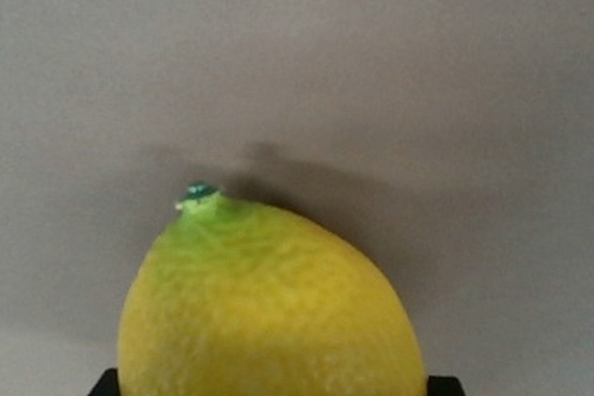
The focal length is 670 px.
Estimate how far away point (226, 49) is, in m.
0.14
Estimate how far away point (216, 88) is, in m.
0.14
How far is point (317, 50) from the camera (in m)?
0.14
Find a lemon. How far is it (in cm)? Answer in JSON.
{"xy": [271, 362], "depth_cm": 12.0}
